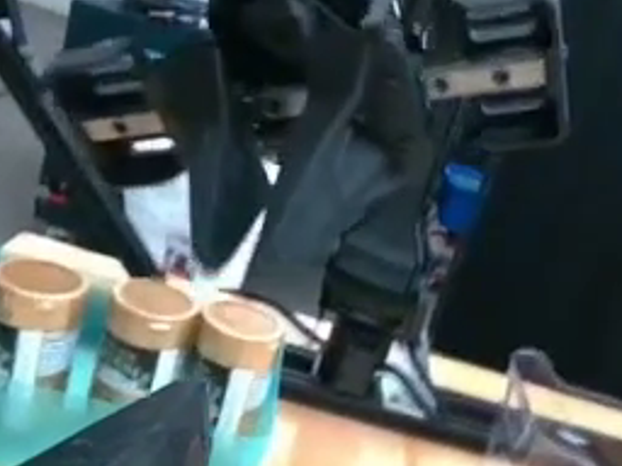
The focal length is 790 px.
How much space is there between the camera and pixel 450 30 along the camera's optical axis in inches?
9.85

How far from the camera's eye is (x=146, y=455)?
86 millimetres

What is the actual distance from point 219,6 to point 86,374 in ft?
1.098

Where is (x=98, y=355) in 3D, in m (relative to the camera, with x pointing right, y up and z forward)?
(-0.142, -0.083, 0.544)

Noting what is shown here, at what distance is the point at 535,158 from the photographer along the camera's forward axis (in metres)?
1.554

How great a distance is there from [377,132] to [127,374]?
0.325 meters

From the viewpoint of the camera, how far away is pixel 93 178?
64.1 cm

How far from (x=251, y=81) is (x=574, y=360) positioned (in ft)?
4.413

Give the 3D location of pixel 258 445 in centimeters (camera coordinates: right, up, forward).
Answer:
(-3.2, -13.7, 50.4)

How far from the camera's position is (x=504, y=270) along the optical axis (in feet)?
5.206

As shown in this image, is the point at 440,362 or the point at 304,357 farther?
the point at 440,362

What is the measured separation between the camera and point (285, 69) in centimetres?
27.2

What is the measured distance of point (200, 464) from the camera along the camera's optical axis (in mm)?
104

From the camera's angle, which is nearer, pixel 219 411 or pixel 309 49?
pixel 309 49

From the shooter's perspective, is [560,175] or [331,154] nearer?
[331,154]

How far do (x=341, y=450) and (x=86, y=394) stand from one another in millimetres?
212

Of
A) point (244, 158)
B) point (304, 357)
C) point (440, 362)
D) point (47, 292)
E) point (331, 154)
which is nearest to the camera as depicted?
point (331, 154)

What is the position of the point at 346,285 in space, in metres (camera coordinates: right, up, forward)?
(0.030, -0.043, 0.645)

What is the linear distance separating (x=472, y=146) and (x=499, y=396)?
550mm

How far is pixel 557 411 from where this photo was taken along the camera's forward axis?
0.734 m

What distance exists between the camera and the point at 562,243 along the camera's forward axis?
59.26 inches

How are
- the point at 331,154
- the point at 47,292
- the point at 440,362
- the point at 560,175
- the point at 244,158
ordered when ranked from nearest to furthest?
the point at 331,154 < the point at 244,158 < the point at 47,292 < the point at 440,362 < the point at 560,175

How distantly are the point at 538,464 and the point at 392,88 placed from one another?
40.0 centimetres
